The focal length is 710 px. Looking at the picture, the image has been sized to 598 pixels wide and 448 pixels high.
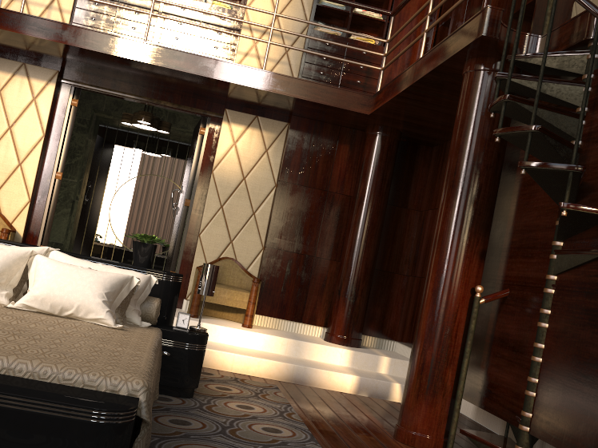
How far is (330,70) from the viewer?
6.67 meters

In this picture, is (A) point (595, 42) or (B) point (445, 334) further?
(B) point (445, 334)

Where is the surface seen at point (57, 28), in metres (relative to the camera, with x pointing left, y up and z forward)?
(1.88, 1.53, 5.48)

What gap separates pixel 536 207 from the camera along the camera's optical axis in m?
3.80

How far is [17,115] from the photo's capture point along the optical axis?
6113 millimetres

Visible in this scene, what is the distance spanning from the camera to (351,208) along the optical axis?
6252mm

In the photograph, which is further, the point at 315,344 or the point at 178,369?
the point at 315,344

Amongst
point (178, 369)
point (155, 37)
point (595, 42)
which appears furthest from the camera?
point (155, 37)

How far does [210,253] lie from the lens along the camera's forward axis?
6355 millimetres

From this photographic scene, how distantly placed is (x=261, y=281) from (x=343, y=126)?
160cm

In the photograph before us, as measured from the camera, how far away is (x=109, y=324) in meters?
3.29

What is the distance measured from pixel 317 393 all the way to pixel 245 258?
68.9 inches

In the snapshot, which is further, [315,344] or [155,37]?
[155,37]

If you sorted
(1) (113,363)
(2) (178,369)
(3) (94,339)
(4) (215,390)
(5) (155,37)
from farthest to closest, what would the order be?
(5) (155,37)
(4) (215,390)
(2) (178,369)
(3) (94,339)
(1) (113,363)

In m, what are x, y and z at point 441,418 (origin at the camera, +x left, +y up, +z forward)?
(-0.78, -1.06, 3.89)

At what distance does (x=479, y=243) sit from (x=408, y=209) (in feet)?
8.62

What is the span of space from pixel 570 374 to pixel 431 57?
7.28 ft

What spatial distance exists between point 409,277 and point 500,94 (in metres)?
2.78

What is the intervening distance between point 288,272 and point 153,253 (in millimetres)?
2344

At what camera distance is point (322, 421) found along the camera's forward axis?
4.08 meters

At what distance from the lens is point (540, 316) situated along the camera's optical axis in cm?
348

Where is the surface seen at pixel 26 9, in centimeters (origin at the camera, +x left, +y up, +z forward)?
(239, 189, 616)

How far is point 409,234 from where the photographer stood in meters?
6.58
